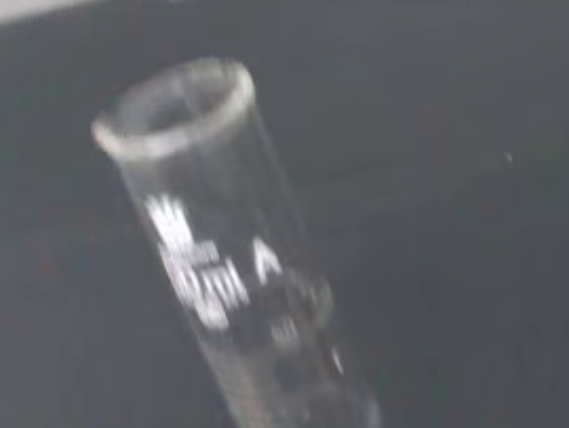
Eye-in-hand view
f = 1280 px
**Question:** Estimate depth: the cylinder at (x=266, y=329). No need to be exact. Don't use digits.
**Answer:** twenty-three centimetres

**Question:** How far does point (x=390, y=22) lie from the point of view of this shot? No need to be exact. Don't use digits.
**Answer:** seventy-two centimetres

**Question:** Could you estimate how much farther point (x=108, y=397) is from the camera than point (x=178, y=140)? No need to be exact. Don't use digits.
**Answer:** thirty-one centimetres

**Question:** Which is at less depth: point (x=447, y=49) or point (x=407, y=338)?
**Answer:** point (x=407, y=338)

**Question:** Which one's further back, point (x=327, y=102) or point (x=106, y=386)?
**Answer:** point (x=327, y=102)

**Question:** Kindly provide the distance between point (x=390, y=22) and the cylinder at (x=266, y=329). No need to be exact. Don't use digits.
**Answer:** fifty-two centimetres

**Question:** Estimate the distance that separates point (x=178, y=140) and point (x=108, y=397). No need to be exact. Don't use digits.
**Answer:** thirty-two centimetres

